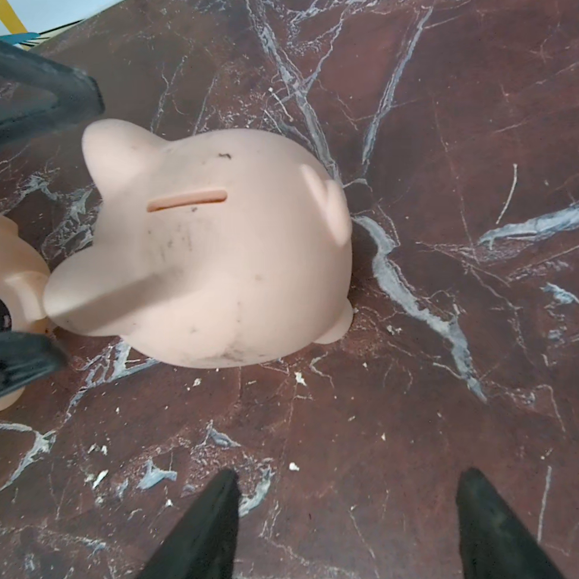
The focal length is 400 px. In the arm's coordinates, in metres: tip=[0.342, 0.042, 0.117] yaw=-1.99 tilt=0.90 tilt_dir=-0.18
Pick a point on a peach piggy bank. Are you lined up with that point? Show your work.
Peach piggy bank: pixel (213, 270)
Spot straight below the gripper: (412, 467)
Error right in the picture ≈ -0.052 m
Error up in the picture ≈ 0.062 m
Picture right, in the arm's axes = (cos(yaw), sin(yaw)) = (cos(-1.99), sin(-1.99)) = (-0.407, -0.913)
Picture up, in the arm's axes = (-sin(yaw), cos(yaw)) = (0.913, -0.407)
Move = error right × picture right + error up × picture up = -0.052 × (-0.407, -0.913) + 0.062 × (0.913, -0.407) = (0.078, 0.022) m
Target = tip + move = (0.342, 0.042) + (0.078, 0.022) = (0.420, 0.064) m
Length of the move = √(0.078² + 0.022²) = 0.081 m
Lined up (within 0.02 m)? 0.081 ≥ 0.02, so no
